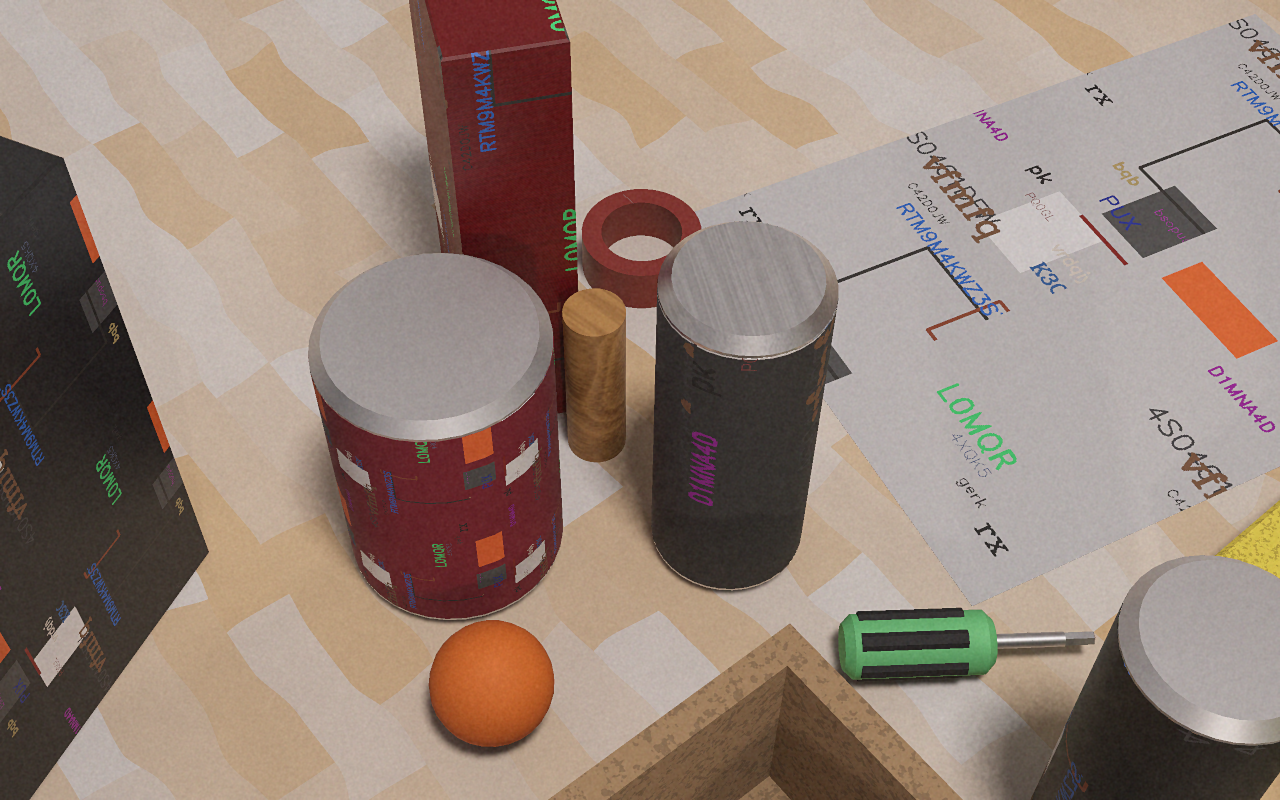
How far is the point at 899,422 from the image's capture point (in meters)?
0.607

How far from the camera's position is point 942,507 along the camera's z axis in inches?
22.98

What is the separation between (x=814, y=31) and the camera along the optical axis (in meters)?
0.747

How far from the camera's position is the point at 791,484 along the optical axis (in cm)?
51.9

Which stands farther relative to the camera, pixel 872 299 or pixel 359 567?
pixel 872 299

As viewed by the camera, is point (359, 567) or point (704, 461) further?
point (359, 567)

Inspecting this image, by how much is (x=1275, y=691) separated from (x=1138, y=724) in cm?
3.3

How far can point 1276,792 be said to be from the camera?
0.517 metres

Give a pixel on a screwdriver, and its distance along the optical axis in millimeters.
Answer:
(932, 643), 524 millimeters

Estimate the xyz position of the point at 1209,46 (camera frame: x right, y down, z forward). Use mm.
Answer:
(261, -162, 742)

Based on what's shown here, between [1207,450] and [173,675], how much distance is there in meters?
0.377

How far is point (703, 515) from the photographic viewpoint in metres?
0.525

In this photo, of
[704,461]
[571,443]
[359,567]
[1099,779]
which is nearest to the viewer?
[1099,779]

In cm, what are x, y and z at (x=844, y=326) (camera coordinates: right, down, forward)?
(8.0, -2.9, 63.6)

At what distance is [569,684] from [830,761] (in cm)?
10.5

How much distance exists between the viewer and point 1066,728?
0.454 m

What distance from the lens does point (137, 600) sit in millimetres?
533

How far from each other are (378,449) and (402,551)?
0.055 m
